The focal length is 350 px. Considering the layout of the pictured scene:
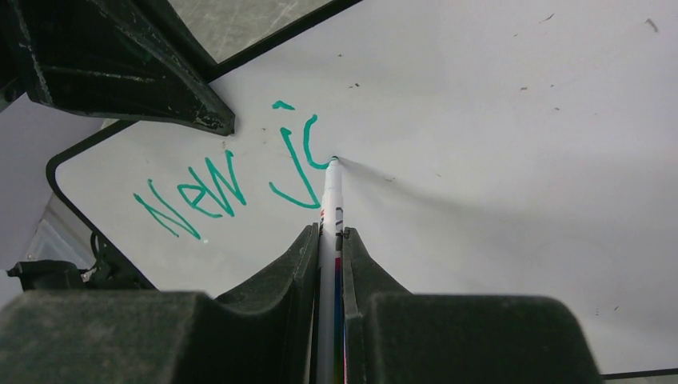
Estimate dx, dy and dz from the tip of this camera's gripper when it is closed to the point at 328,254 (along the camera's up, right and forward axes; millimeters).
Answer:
(-4, 0, -25)

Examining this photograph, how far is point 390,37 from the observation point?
147 millimetres

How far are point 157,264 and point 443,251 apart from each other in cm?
20.5

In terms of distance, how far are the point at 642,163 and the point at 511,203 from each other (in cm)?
5.9

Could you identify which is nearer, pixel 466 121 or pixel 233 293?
pixel 233 293

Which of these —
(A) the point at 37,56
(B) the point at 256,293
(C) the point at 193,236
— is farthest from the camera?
(C) the point at 193,236

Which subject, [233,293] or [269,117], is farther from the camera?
[269,117]

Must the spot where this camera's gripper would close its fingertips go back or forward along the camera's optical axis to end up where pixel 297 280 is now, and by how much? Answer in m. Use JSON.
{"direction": "back", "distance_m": 0.061}

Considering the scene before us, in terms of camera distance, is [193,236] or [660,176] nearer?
[660,176]

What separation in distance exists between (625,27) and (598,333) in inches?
7.56

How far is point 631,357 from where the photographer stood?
23.4 centimetres

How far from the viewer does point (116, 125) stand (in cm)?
19.7

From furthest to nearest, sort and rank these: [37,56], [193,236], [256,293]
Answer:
1. [193,236]
2. [37,56]
3. [256,293]

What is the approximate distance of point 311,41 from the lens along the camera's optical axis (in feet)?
0.50

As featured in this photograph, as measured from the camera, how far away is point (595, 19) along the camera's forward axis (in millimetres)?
131

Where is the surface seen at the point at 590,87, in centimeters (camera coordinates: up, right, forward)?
(4.3, 10.3, 14.5)

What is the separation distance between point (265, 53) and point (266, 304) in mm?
127

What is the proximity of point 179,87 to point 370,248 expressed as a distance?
137mm

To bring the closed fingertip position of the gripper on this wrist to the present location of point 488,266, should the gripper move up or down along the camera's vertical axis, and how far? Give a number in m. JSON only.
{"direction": "down", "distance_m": 0.027}

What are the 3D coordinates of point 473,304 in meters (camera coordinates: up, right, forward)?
(-0.011, 0.012, 0.033)

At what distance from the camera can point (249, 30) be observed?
48.4cm

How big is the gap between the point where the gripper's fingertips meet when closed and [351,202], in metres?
0.05

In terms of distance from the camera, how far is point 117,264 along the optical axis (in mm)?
502

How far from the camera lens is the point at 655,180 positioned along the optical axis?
0.532ft

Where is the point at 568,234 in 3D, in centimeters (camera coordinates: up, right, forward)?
(-2.4, 12.1, 18.6)

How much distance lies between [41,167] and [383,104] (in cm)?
67.7

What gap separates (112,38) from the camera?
0.482 ft
